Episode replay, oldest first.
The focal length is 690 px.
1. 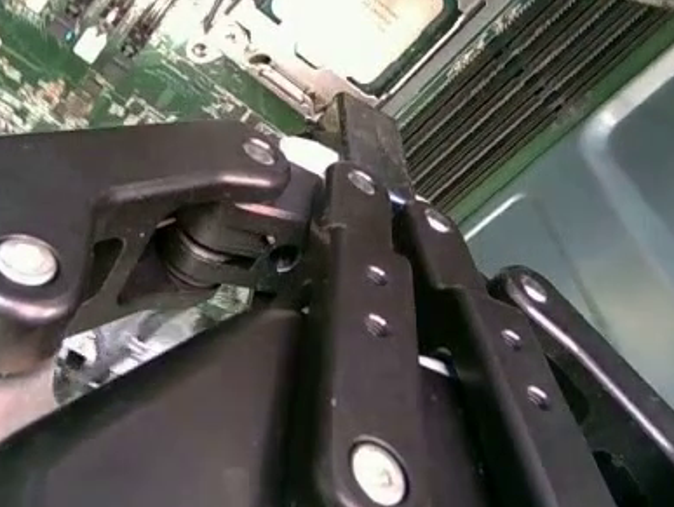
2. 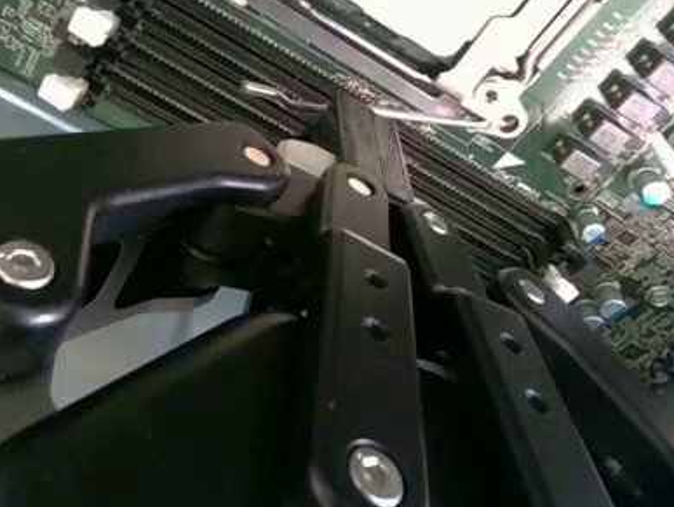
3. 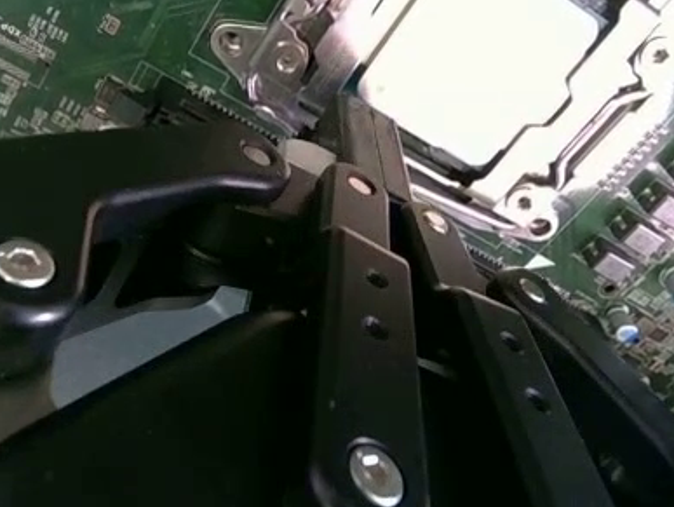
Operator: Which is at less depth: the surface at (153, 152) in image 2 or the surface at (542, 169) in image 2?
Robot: the surface at (153, 152) in image 2
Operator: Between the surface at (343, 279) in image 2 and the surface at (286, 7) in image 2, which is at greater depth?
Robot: the surface at (286, 7) in image 2
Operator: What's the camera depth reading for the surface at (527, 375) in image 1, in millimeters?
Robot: 90 mm
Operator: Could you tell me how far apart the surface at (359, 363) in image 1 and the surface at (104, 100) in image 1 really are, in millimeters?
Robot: 191 mm
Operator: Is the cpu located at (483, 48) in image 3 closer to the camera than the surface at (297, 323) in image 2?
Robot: no
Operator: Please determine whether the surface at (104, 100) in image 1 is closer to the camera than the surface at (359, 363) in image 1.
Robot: no
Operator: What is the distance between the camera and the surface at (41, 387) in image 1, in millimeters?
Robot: 73 mm
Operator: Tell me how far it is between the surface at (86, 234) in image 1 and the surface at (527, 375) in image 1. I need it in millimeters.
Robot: 56 mm
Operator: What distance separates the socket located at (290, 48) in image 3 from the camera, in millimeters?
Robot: 149 mm
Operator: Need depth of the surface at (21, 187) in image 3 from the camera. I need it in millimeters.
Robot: 80 mm
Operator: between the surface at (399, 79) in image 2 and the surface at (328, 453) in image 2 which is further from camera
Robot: the surface at (399, 79) in image 2
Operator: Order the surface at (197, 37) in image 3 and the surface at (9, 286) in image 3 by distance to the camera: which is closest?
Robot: the surface at (9, 286) in image 3
